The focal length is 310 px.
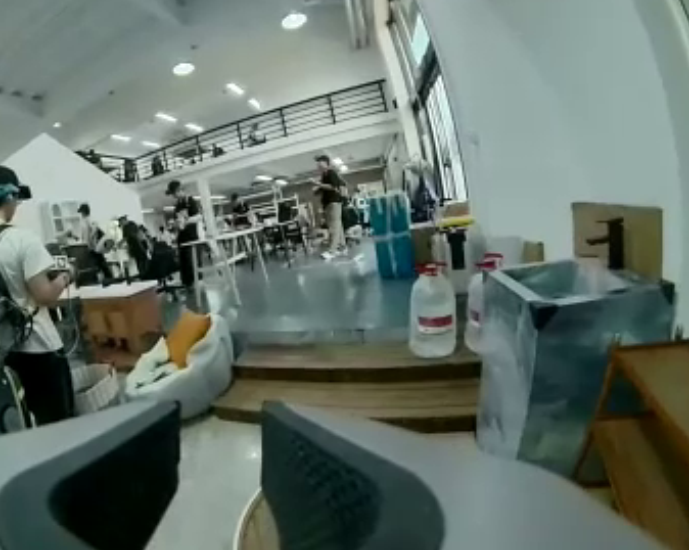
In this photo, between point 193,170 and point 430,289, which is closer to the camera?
point 430,289

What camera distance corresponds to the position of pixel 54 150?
3.62m

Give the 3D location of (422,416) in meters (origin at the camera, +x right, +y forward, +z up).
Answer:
(0.417, 1.579, -0.695)

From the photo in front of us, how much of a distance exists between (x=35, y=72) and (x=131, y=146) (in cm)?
615.4

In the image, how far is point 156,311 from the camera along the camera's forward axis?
2258 millimetres

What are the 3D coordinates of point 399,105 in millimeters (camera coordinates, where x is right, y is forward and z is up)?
(1359, 6382, 3525)

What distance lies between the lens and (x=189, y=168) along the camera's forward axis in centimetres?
706.0

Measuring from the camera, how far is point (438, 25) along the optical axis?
249.0 cm

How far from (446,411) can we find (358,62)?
783.7cm

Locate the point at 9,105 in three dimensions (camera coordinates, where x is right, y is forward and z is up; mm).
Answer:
(-2985, 1482, 1673)

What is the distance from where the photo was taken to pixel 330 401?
68.55 inches

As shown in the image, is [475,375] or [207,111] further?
[207,111]

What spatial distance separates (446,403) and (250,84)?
7777mm

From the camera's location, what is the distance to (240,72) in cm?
639.5

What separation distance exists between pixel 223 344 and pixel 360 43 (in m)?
7.93

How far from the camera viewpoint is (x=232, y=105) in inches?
268.85

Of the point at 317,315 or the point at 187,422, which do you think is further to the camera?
the point at 317,315

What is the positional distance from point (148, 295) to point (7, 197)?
1.51m

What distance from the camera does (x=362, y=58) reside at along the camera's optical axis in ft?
22.49

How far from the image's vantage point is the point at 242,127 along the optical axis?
7.21 m

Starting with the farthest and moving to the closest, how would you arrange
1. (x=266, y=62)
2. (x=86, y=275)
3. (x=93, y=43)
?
(x=266, y=62) → (x=86, y=275) → (x=93, y=43)

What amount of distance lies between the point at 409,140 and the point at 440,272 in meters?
5.41

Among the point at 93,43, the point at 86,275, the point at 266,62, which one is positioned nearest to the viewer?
the point at 93,43
